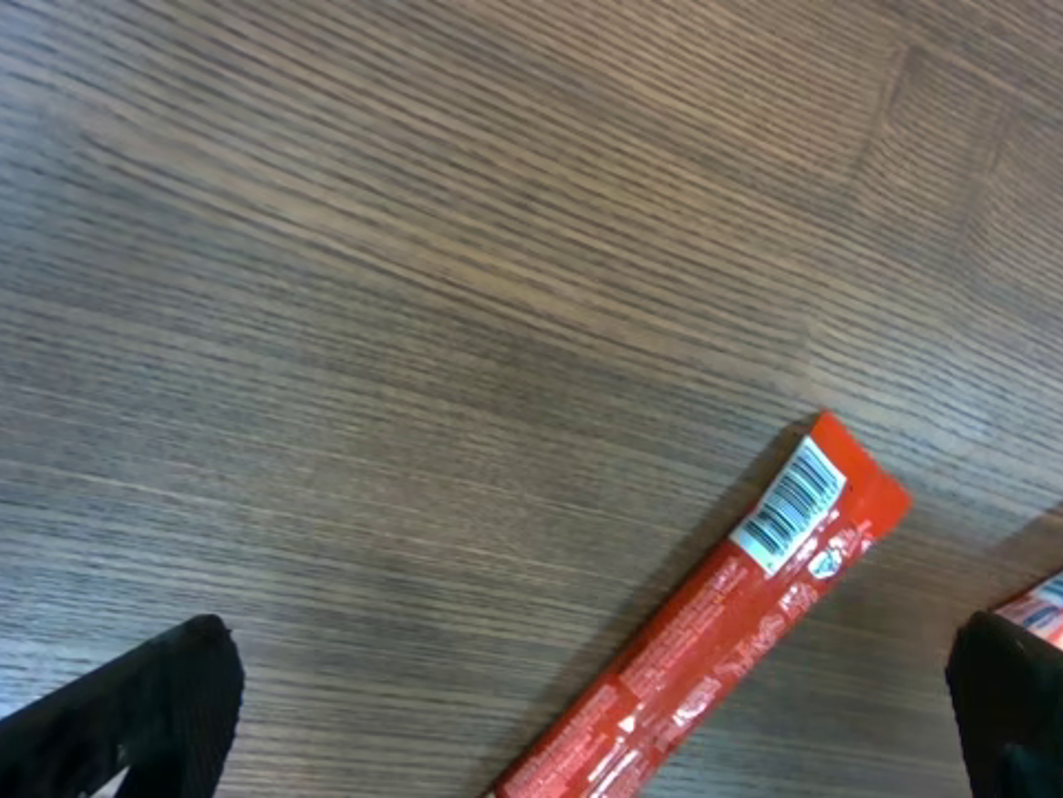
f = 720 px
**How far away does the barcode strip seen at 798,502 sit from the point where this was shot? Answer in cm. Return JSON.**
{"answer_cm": 18}

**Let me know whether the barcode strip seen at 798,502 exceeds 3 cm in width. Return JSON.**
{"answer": false}

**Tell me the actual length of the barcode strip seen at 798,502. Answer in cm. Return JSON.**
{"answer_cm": 3}

